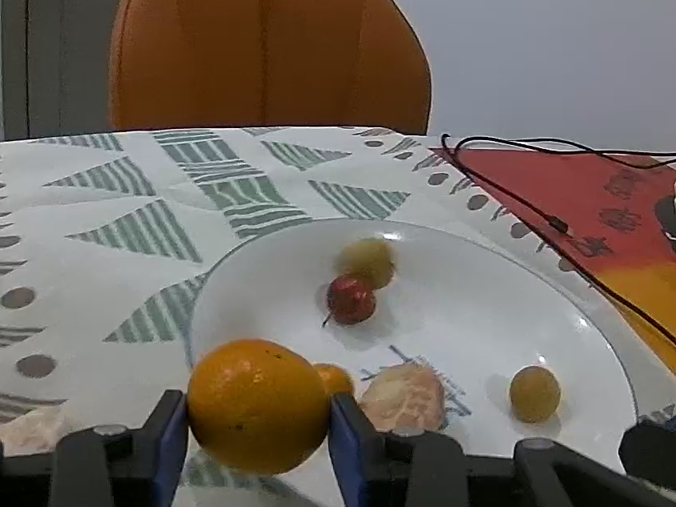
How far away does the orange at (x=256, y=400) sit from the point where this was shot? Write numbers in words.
Thirteen centimetres.
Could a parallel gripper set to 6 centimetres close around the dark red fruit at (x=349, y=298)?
Yes.
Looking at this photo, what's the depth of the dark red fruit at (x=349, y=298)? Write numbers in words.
Thirty centimetres.
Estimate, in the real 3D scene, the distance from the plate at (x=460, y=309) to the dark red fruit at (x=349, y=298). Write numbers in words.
Seven centimetres.
